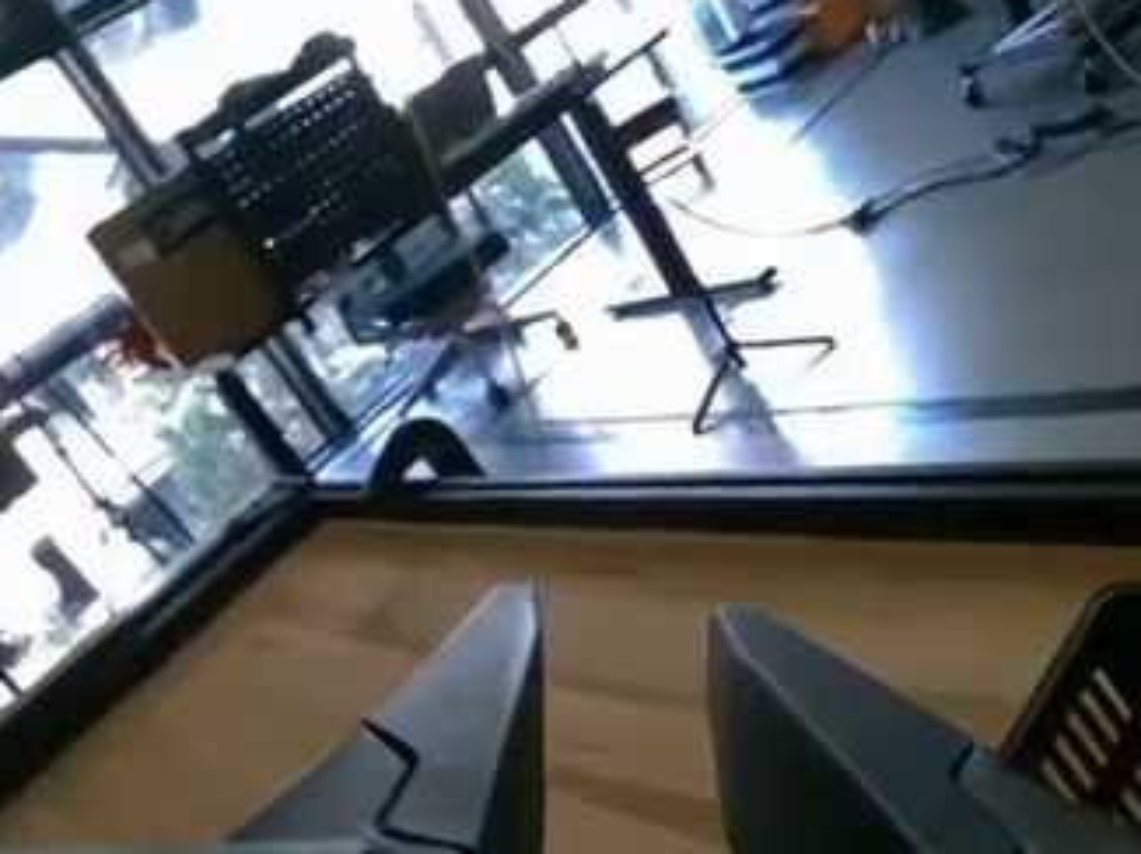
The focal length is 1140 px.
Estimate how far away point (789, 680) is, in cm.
8.6
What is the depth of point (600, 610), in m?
0.494
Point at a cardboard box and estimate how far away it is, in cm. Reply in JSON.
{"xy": [187, 267], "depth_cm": 244.7}
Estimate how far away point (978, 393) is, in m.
2.210
